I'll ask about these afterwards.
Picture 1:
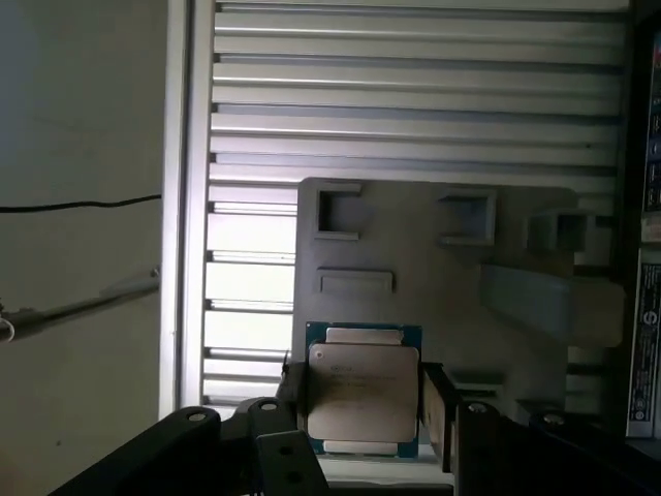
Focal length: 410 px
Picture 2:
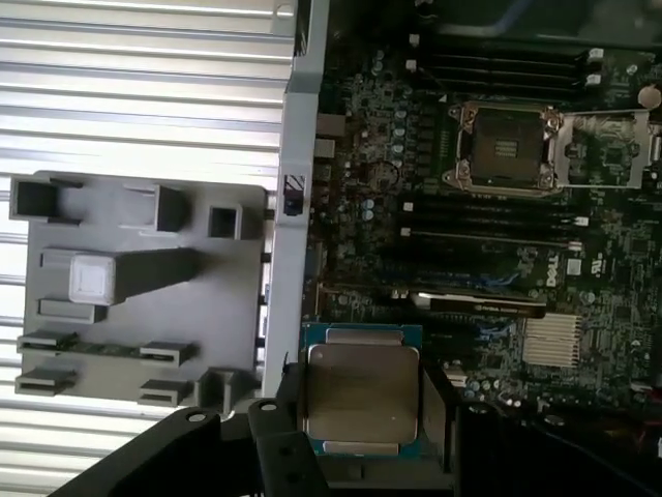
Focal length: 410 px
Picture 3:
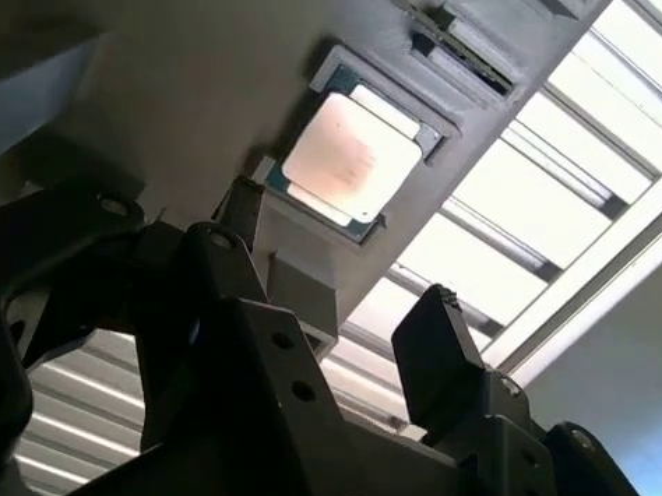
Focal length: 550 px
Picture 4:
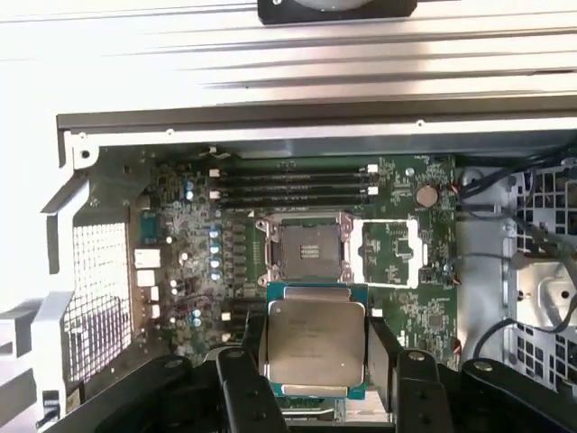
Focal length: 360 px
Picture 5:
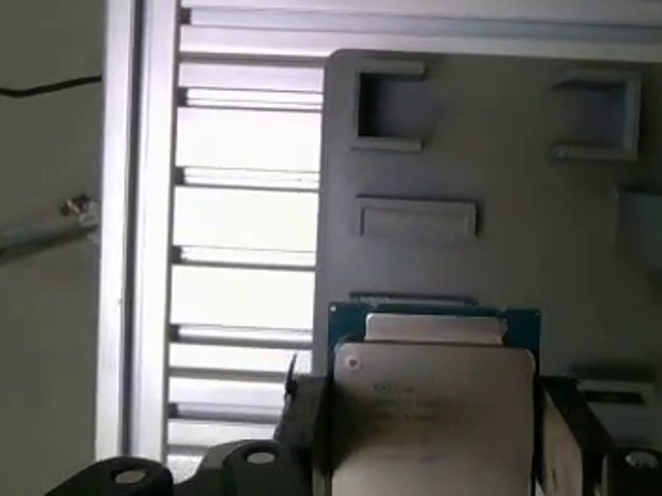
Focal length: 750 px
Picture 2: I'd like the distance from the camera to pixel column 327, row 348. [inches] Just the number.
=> 6.2
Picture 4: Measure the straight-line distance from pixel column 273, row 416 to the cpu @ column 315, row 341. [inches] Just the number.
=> 3.3
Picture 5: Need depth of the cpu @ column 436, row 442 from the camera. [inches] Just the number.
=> 6.3
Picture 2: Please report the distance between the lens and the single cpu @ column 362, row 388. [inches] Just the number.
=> 6.2
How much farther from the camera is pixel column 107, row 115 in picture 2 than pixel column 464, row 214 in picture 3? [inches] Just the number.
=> 5.1
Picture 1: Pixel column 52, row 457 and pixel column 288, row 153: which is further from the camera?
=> pixel column 52, row 457
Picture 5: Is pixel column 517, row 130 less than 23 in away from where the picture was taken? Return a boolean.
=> true
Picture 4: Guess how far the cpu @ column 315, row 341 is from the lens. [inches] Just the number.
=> 6.3
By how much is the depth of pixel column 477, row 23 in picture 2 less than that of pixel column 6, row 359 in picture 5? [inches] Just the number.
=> 38.2
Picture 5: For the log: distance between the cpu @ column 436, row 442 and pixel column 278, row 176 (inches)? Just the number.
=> 9.1
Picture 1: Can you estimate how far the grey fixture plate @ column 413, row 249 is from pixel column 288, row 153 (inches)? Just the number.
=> 4.9
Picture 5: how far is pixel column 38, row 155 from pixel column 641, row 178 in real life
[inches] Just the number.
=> 43.6
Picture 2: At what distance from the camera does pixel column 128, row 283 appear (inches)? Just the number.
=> 10.0
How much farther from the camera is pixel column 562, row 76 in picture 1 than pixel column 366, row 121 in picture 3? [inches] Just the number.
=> 4.6
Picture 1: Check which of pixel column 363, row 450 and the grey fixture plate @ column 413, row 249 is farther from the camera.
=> grey fixture plate @ column 413, row 249
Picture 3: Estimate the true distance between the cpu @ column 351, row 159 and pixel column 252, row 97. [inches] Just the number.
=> 1.7
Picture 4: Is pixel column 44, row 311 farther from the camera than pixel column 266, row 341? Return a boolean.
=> true
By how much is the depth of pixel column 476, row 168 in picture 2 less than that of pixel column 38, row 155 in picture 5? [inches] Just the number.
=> 35.6
